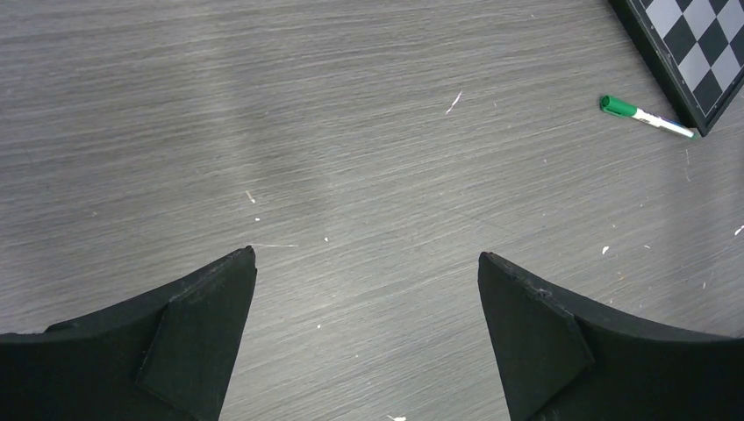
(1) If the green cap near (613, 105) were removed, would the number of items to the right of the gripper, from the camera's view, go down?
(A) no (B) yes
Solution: B
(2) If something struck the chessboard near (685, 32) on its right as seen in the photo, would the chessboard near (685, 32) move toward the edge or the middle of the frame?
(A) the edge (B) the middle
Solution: B
